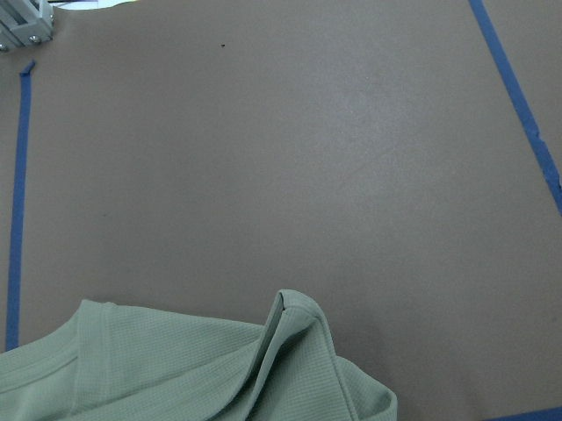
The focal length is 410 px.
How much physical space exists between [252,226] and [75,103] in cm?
20.2

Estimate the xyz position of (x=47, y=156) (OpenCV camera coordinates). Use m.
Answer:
(-0.198, -0.045, 0.343)

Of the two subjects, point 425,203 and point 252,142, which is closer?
point 425,203

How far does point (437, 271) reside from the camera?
0.271 meters

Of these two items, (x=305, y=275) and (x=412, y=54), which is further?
(x=412, y=54)

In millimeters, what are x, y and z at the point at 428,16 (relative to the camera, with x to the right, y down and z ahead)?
(123, -162, 340)

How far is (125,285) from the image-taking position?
295 mm

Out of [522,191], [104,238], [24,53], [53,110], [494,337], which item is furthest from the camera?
[24,53]

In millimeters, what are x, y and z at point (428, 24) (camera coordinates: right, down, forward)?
(121, -154, 338)

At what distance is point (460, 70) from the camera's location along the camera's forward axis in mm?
319

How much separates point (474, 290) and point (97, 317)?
259mm

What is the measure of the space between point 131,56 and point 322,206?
0.742 ft

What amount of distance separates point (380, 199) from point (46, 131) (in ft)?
0.944

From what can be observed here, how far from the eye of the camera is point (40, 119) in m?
0.356

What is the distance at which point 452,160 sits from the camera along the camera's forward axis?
0.295m

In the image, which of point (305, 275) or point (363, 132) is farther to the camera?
point (363, 132)

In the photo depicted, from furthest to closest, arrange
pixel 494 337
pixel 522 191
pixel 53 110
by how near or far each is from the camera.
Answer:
pixel 53 110 → pixel 522 191 → pixel 494 337

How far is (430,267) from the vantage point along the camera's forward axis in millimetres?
272

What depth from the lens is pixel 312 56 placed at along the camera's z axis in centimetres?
34.2

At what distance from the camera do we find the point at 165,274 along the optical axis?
0.294 metres

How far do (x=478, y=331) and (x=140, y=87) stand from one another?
1.062 ft

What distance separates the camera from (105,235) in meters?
0.311

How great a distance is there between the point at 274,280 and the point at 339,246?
5.1 cm
